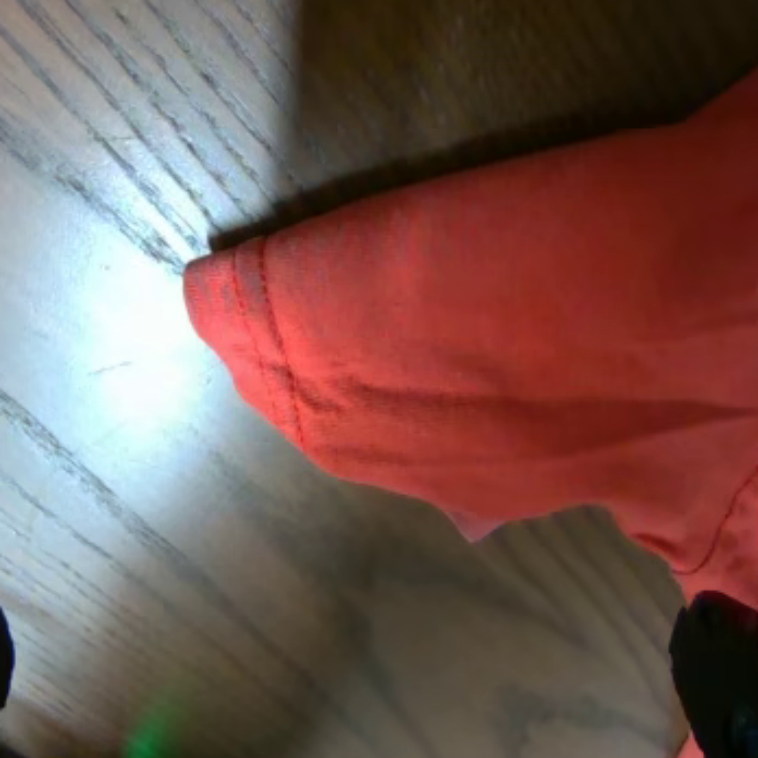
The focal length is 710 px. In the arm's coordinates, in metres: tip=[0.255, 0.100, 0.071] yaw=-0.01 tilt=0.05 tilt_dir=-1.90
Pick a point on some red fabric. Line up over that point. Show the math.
Red fabric: pixel (682, 323)
Going straight down, the gripper lands at: (344, 359)
Error right in the image ≈ 0.074 m
Error up in the image ≈ 0.013 m
Image right, in the arm's axes = (cos(yaw), sin(yaw)) = (cos(-0.01), sin(-0.01)) = (1.000, -0.010)
Image up, in the arm's axes = (-sin(yaw), cos(yaw)) = (0.010, 1.000)
Move = error right × image right + error up × image up = 0.074 × (1.000, -0.010) + 0.013 × (0.010, 1.000) = (0.074, 0.012) m
New position = tip + move = (0.255, 0.100) + (0.074, 0.012) = (0.329, 0.112) m
Distance to move = √(0.074² + 0.012²) = 0.075 m
Lined up before moving (within 0.02 m)? 0.075 ≥ 0.02, so no
